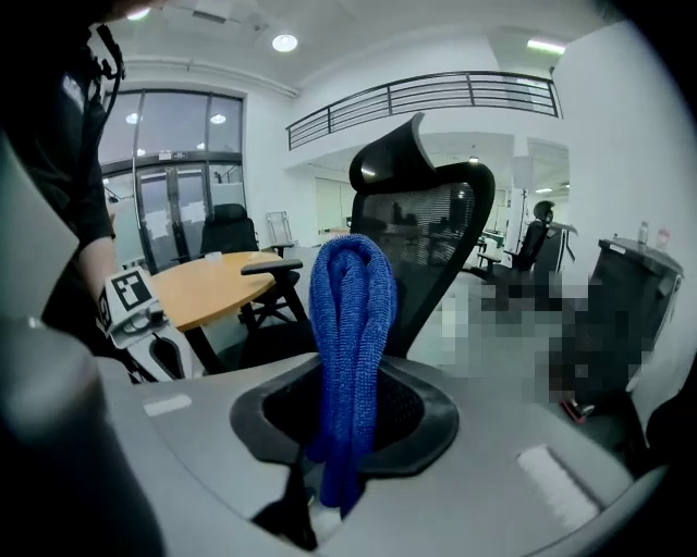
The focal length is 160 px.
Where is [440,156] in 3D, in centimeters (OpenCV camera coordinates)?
(221.8, -275.8, 316.7)

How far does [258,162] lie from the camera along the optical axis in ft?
11.580

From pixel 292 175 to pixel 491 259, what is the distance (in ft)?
17.083

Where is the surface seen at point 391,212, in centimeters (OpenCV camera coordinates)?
(11.9, -16.0, 43.0)

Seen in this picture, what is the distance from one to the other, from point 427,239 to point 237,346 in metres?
1.649

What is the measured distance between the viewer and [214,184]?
3.036m

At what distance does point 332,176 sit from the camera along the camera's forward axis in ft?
18.727

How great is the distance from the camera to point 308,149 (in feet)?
12.013

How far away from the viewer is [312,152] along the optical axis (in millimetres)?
3641

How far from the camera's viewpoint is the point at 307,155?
3.735 m

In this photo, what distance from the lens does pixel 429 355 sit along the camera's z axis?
1.124 m

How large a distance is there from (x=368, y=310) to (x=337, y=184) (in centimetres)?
703.5

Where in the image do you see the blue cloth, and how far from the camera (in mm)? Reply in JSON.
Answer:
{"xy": [352, 347], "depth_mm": 82}

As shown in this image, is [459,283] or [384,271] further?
[459,283]

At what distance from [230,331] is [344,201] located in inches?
255.66

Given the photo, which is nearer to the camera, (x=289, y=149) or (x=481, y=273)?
(x=481, y=273)

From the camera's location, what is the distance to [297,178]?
4614 millimetres

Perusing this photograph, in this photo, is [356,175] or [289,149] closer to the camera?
[356,175]
